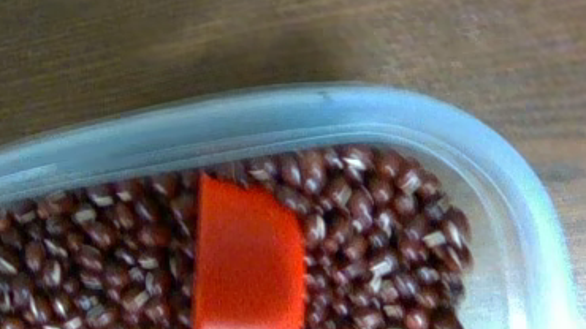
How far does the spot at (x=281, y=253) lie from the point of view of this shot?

0.129 m, roughly.

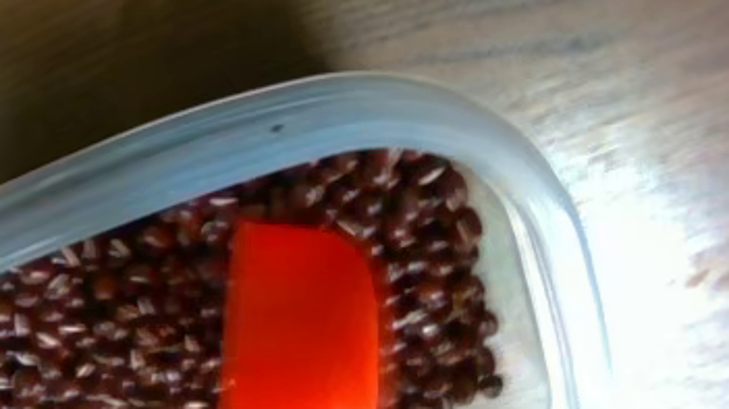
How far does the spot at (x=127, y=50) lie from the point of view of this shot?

0.162 m, roughly.

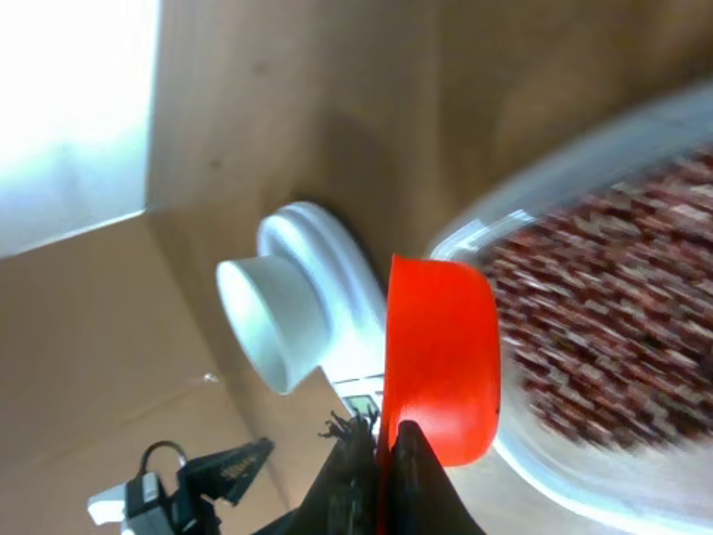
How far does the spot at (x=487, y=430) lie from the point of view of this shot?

0.107 m, roughly.

